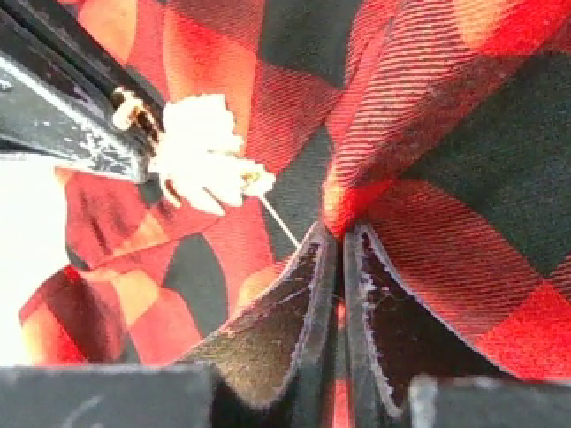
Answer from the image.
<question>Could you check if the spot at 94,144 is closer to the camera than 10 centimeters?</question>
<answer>no</answer>
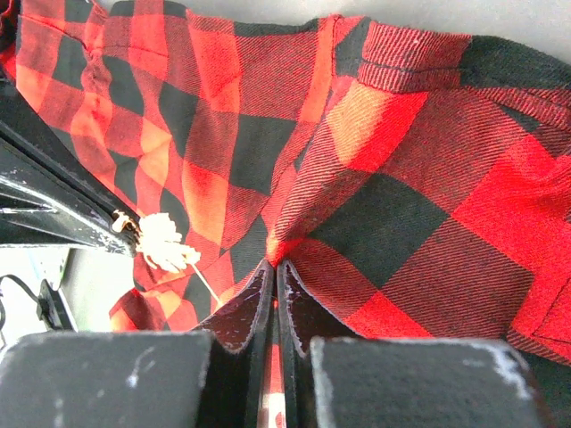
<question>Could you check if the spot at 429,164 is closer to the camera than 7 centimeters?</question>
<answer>no</answer>
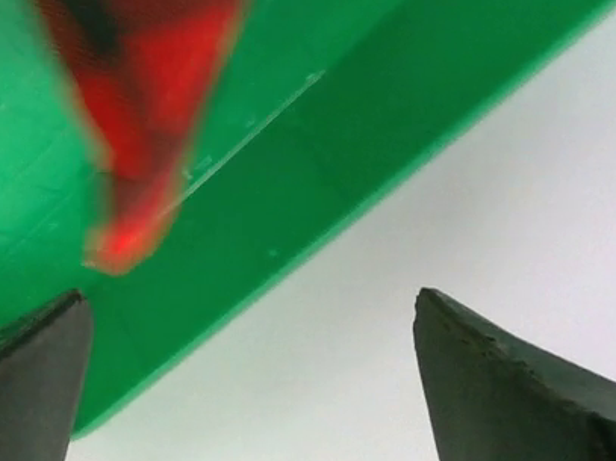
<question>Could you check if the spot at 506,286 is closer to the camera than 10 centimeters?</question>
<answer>no</answer>
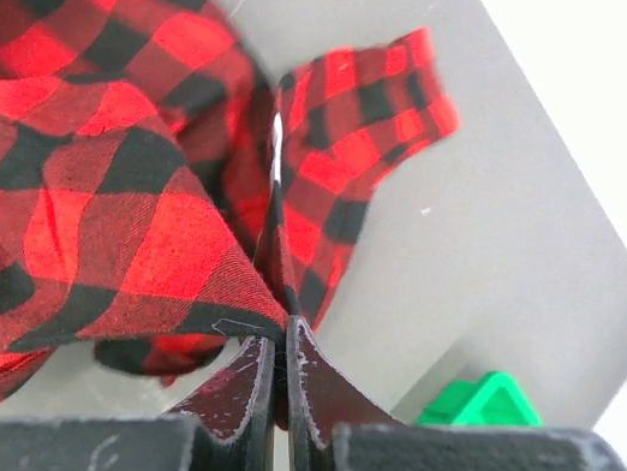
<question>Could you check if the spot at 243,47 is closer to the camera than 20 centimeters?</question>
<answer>no</answer>
